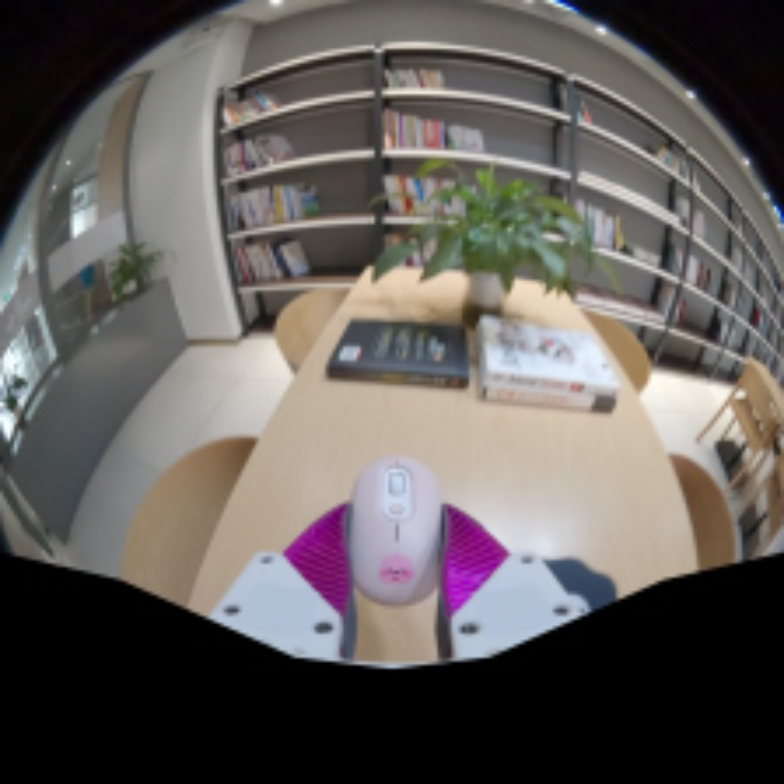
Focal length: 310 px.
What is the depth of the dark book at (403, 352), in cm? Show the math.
Actual span ≈ 24.0 cm
Edge pixels: (339, 348), (468, 357)
Apparent span = sqrt((468 - 339)^2 + (357 - 348)^2) = 129 px
Distance from the camera = focal length * actual span / apparent span = 310 * 24.0 / 129 = 57.7 cm
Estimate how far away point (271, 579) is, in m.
0.084
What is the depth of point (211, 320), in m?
2.064
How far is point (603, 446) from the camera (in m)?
0.408
